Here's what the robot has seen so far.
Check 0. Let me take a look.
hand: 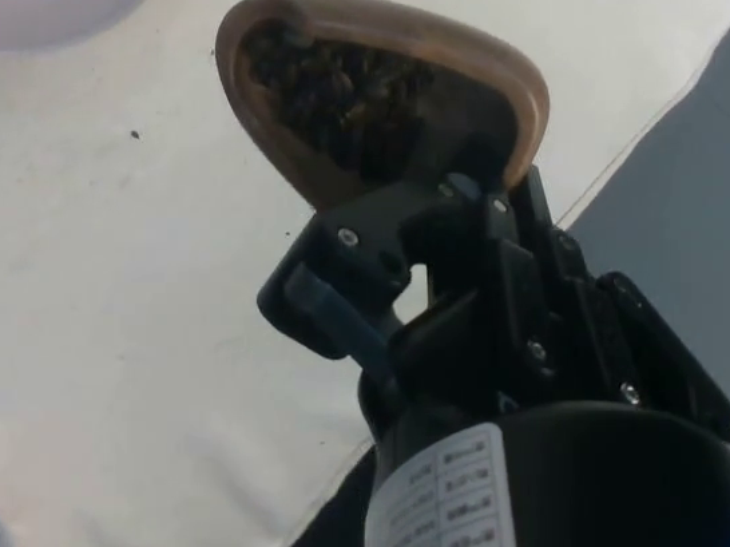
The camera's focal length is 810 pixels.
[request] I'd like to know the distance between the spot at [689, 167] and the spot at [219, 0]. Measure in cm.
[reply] 96.6
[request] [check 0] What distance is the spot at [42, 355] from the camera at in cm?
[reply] 51.8
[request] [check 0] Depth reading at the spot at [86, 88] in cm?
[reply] 39.1
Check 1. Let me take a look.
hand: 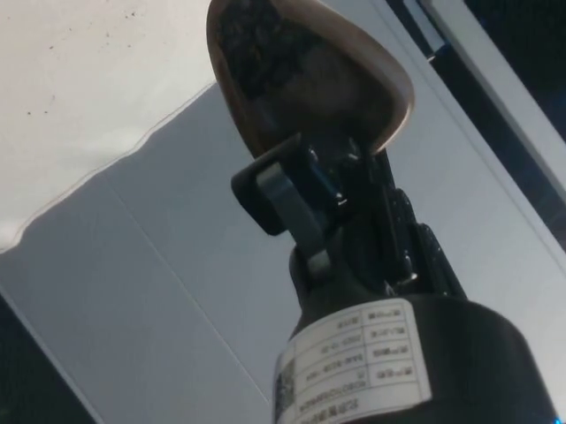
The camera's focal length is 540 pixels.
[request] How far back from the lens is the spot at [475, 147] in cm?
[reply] 124.6
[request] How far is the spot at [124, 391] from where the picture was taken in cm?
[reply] 137.7
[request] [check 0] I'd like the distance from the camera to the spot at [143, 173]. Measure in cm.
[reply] 44.5
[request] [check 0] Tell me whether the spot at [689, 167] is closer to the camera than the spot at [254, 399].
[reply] no
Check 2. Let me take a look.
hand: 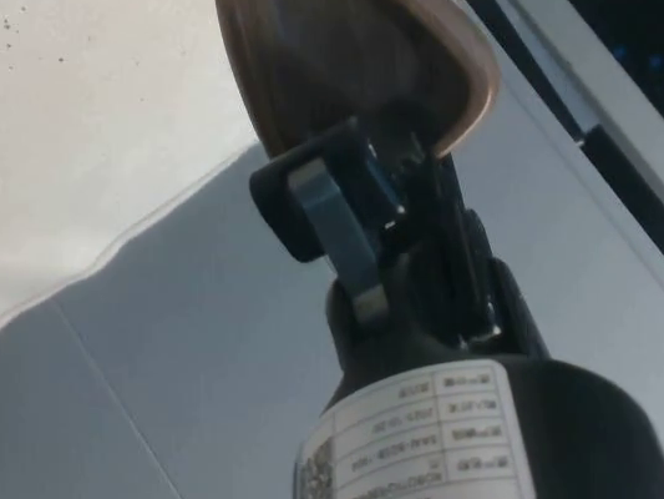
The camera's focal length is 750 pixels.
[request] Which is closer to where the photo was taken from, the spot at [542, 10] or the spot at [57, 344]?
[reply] spot at [57, 344]
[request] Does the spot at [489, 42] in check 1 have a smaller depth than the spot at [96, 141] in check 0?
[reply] no
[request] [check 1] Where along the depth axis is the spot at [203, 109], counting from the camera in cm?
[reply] 127.4
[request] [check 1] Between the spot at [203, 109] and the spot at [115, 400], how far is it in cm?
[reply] 76.6
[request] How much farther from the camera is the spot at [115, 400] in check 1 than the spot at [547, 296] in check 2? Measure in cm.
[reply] 28.7
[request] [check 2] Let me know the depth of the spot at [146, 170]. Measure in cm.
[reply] 50.5
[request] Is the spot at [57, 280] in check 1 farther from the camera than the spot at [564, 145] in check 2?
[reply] yes
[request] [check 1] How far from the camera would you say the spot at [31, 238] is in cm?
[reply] 131.1
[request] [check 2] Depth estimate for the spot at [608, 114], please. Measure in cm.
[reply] 144.8
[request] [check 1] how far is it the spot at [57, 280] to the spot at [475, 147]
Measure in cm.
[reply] 104.6
